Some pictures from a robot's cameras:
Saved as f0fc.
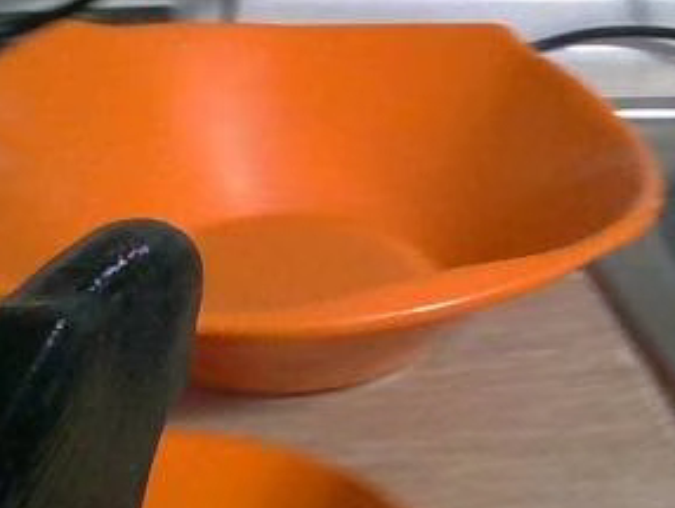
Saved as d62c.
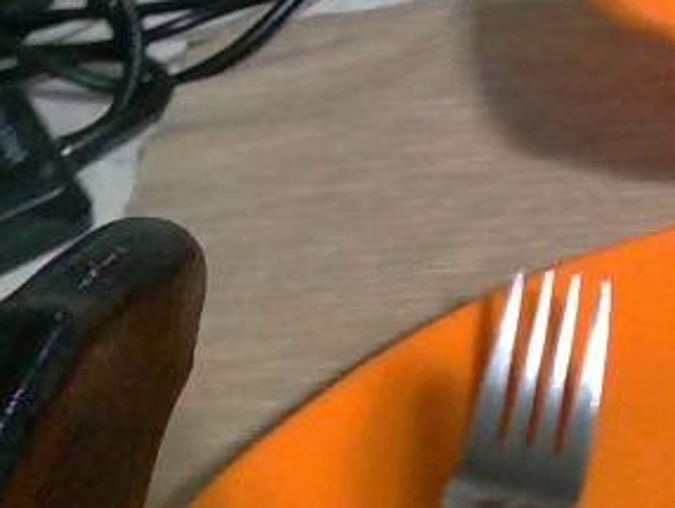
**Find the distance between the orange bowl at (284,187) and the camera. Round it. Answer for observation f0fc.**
Estimated at 13 inches.

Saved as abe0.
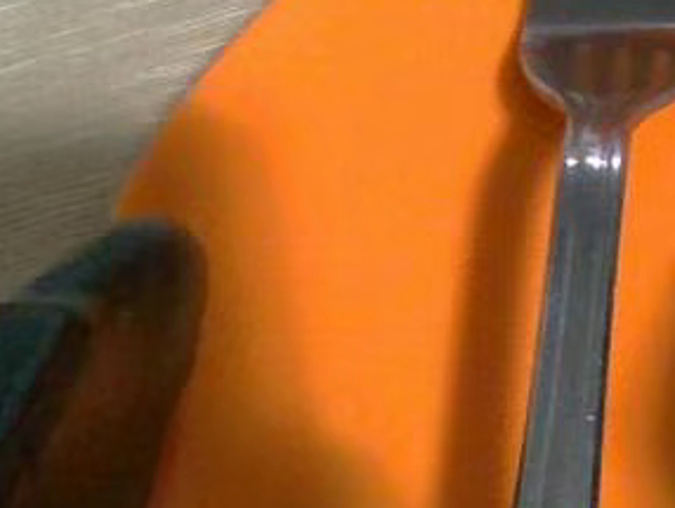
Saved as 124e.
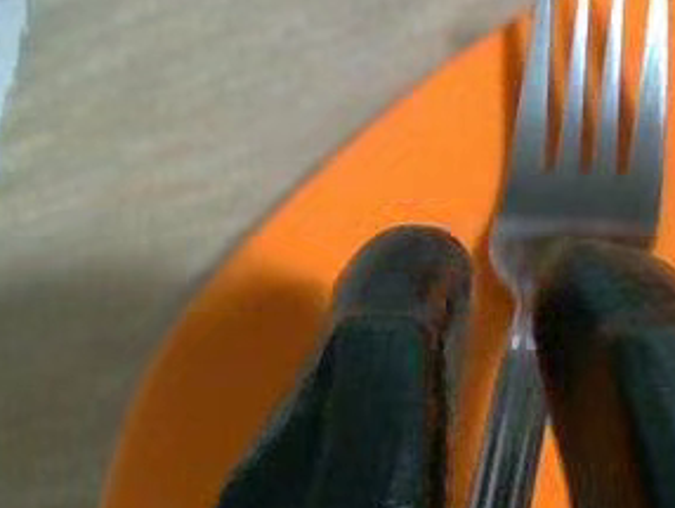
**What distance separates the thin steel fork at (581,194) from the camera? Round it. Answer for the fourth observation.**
Close to 6 inches.

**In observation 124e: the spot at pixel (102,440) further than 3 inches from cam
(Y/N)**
Y

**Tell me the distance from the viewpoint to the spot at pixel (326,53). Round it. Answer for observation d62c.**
I'd say 14 inches.

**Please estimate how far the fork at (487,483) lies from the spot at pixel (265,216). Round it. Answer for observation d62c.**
Looks like 5 inches.

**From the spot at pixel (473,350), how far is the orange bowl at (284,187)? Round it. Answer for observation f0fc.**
My estimate is 4 inches.

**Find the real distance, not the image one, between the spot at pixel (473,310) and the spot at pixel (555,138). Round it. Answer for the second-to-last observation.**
About 1 inch apart.

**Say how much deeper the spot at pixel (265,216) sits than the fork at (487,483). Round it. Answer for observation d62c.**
My estimate is 4 inches.

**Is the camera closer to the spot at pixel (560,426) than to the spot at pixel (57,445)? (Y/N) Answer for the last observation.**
Y

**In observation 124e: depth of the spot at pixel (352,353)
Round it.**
About 3 inches.

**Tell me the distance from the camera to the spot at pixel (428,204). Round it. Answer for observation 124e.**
Somewhere near 6 inches.

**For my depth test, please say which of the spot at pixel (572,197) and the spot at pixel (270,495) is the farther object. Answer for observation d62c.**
It would be the spot at pixel (572,197).

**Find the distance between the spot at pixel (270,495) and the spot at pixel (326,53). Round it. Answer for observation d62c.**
It comes to 8 inches.

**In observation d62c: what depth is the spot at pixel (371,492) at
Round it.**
That's 8 inches.

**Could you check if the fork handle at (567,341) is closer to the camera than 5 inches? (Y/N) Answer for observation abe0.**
Y

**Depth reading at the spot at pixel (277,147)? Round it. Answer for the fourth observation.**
It's roughly 8 inches from the lens.

